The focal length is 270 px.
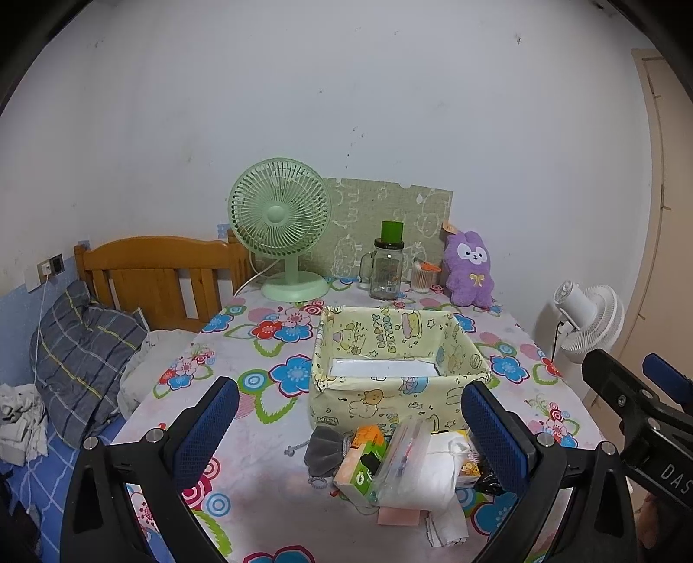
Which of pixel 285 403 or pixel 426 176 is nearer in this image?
pixel 285 403

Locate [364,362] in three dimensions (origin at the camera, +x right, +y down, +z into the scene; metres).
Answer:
(0.024, 0.092, 0.405)

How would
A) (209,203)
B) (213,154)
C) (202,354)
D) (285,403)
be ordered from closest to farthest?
(285,403) → (202,354) → (213,154) → (209,203)

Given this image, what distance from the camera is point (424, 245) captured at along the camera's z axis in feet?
2.434

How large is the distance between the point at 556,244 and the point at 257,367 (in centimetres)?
97.1

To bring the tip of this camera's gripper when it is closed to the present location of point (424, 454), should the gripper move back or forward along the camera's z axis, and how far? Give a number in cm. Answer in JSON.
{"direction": "forward", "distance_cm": 8.6}

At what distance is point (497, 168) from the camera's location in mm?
626

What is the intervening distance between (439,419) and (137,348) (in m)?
0.894

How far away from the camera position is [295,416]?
316 millimetres

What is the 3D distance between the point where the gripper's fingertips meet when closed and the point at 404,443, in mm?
152

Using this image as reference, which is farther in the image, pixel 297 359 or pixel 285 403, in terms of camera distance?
pixel 297 359

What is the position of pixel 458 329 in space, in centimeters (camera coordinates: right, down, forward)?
(15.2, 3.8, 34.8)

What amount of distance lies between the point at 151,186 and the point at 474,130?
103.7 centimetres

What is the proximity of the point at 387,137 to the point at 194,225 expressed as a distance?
63.8cm

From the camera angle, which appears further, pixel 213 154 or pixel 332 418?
pixel 213 154

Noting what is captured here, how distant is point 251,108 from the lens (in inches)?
22.57

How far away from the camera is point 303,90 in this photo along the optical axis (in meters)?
0.554

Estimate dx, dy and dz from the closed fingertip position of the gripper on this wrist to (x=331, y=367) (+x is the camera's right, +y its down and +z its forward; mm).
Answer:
(-26, 63, 266)

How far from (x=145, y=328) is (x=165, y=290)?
17.6 cm

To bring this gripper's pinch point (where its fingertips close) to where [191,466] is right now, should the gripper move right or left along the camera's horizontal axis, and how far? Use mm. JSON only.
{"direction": "left", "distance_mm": 50}

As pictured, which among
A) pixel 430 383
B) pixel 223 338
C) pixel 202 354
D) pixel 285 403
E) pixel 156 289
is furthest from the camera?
pixel 156 289

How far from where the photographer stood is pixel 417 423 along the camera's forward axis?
0.254 metres

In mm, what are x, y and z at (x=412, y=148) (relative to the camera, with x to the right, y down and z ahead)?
(171, -420, 625)

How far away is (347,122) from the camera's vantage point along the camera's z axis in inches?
23.57

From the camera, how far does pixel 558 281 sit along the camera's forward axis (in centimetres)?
76.3

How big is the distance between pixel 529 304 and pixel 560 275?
171mm

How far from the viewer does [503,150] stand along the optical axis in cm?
59.9
